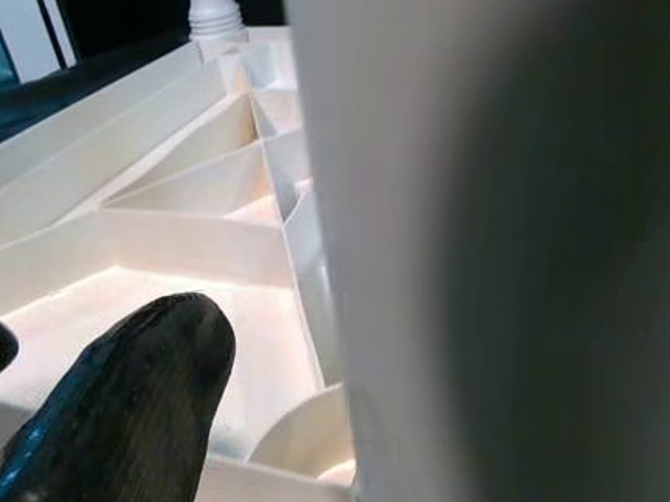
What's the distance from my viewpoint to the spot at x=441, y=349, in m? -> The camera is 0.099 metres from the spot at x=441, y=349.
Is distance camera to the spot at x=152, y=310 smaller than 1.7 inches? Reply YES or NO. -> NO.
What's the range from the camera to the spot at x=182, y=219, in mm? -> Its depth is about 270 millimetres.
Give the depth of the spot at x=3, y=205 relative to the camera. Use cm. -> About 29.9 centimetres from the camera.
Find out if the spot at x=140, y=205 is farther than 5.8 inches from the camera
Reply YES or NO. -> YES.
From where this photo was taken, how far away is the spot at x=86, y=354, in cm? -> About 8.0 centimetres.
